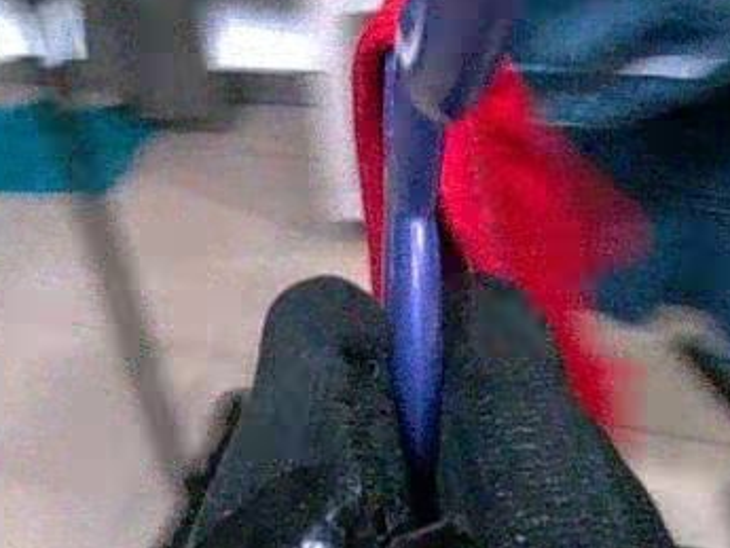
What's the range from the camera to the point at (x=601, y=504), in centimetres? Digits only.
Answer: 6
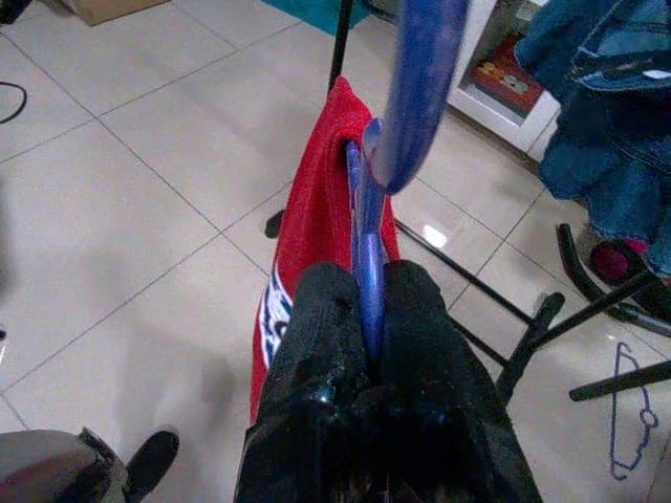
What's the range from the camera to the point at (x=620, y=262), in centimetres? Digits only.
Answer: 103
